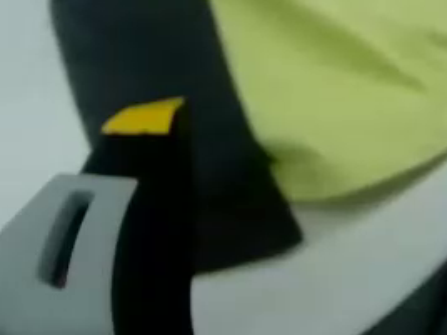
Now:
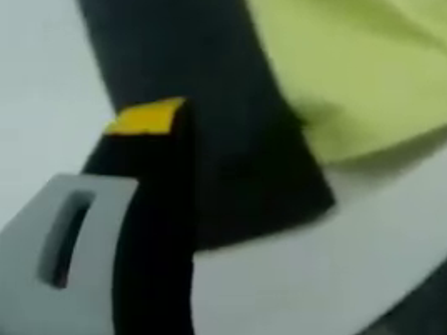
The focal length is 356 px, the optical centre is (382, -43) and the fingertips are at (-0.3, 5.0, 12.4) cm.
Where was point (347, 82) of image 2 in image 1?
[319, 121]
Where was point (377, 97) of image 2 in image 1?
[348, 138]
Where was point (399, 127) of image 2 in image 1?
[369, 168]
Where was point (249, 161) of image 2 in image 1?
[220, 196]
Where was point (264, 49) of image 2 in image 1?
[236, 84]
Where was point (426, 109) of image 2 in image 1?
[397, 150]
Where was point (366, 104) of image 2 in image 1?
[337, 144]
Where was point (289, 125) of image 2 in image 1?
[259, 163]
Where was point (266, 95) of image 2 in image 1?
[236, 131]
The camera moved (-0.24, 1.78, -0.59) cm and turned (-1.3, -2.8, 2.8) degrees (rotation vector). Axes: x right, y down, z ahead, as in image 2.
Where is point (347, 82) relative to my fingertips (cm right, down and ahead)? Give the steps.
Same point in image 1: (319, 121)
Lens distortion: too large to triangulate
Depth ≈ 18.5 cm
Right of the camera ≈ -1.9 cm
Down from the camera ≈ 6.8 cm
From the fingertips = (right, down, depth) - fingertips = (-1.9, 6.8, 18.5) - (-0.3, 5.0, 12.4) = (-1.6, 1.8, 6.1) cm
Between the fingers? no
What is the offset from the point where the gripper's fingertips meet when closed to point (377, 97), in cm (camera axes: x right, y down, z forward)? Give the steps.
Same point in image 1: (348, 138)
Lens distortion: too large to triangulate
Depth ≈ 18.2 cm
Right of the camera ≈ -0.3 cm
Down from the camera ≈ 7.6 cm
From the fingertips = (right, down, depth) - fingertips = (-0.3, 7.6, 18.2) - (-0.3, 5.0, 12.4) = (0.0, 2.6, 5.8) cm
Between the fingers? no
